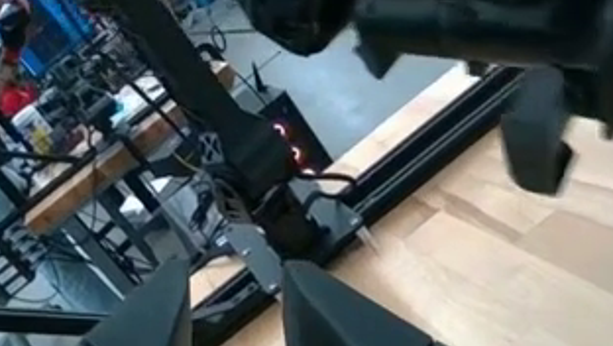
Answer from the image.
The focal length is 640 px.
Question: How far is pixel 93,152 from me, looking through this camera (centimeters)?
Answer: roughly 187.6 centimeters

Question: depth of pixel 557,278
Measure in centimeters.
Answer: roughly 49.8 centimeters

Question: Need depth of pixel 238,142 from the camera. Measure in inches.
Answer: roughly 24.8 inches

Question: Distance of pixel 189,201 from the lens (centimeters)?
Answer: roughly 303.8 centimeters

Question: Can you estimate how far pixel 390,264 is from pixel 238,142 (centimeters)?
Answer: roughly 18.5 centimeters

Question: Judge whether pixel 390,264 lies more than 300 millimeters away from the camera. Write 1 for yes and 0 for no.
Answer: 1

